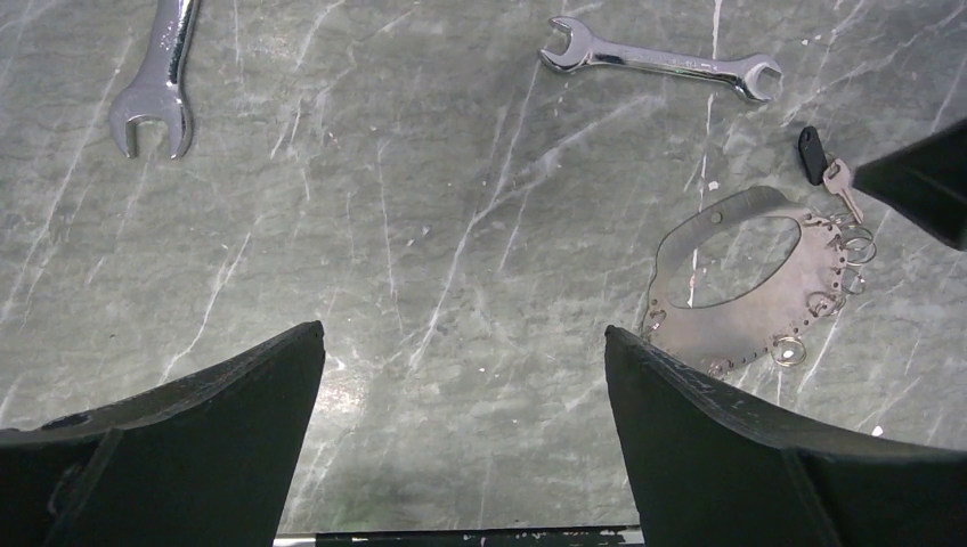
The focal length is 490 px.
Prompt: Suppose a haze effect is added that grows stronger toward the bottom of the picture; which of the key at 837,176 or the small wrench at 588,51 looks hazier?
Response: the key

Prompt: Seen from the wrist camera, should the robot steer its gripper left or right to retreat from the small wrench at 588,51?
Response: left

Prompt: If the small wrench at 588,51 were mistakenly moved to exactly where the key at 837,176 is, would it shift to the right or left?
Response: right

